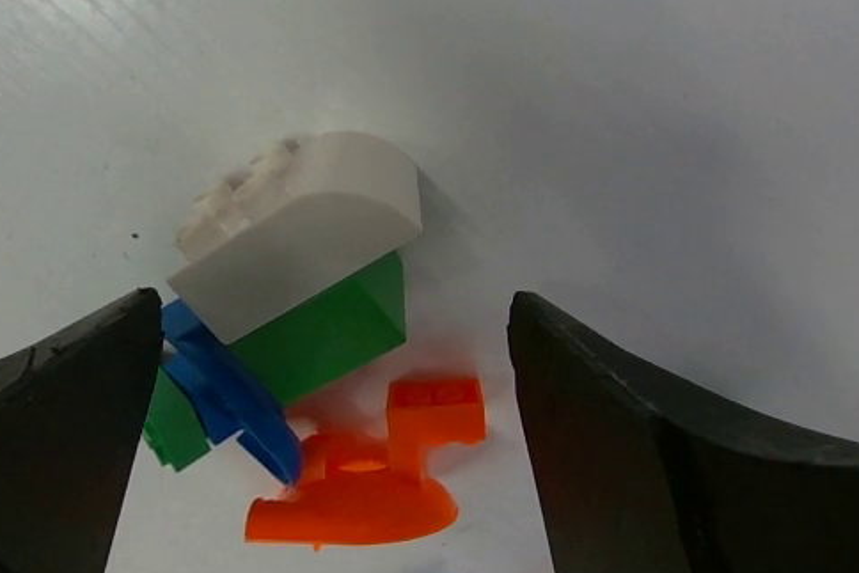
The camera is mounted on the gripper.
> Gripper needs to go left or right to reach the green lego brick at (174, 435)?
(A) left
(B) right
A
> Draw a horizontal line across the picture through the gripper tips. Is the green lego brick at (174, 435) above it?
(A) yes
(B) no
B
